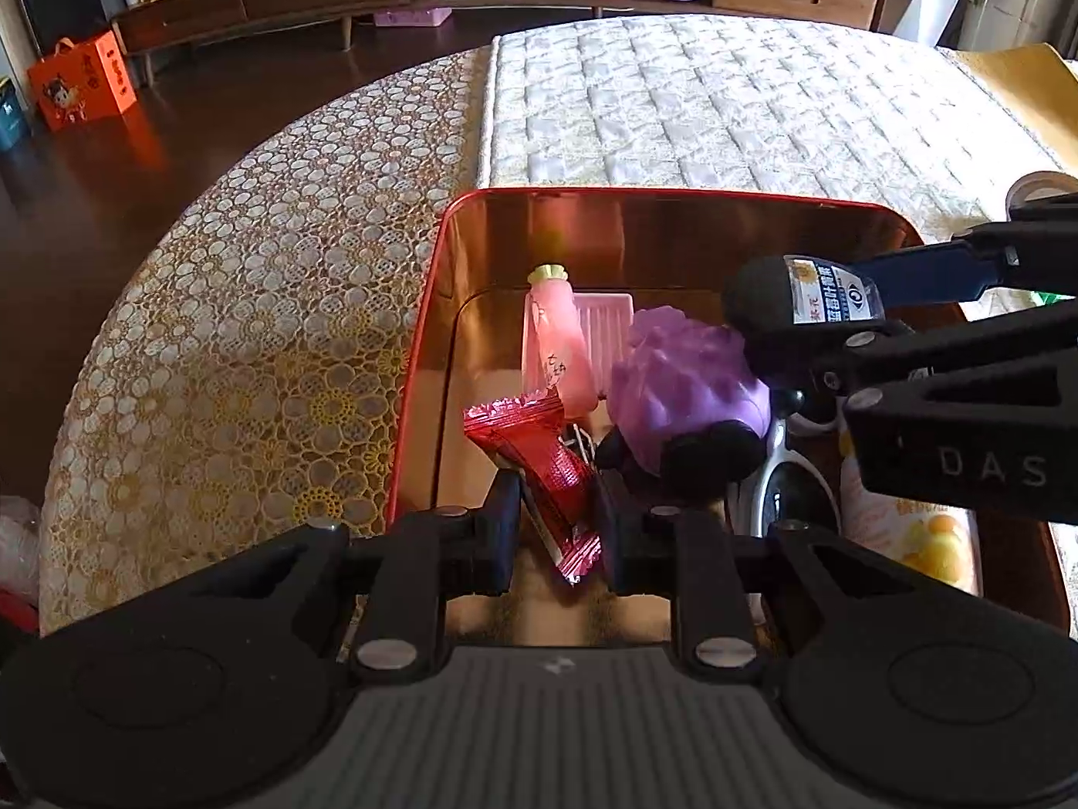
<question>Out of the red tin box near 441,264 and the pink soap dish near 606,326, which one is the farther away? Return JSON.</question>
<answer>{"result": "pink soap dish"}</answer>
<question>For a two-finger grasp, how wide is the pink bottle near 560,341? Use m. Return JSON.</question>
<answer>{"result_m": 0.016}</answer>
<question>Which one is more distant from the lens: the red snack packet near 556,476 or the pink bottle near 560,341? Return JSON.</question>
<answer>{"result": "pink bottle"}</answer>
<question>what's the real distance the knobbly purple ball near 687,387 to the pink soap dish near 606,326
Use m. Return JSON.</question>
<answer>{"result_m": 0.061}</answer>
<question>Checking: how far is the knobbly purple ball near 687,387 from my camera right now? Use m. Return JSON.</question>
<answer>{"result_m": 0.160}</answer>
